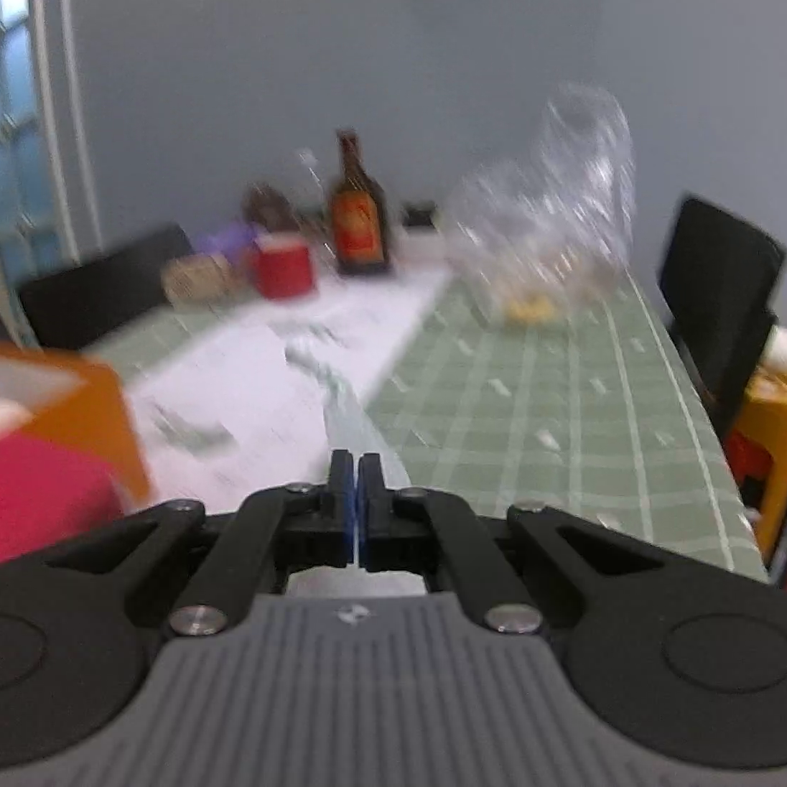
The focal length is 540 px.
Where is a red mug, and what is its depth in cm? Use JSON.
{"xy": [283, 270], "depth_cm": 81.5}
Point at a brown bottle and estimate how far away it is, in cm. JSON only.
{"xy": [359, 221], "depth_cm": 86.2}
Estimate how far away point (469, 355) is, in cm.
56.2
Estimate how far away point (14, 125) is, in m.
1.394
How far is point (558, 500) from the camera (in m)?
0.328
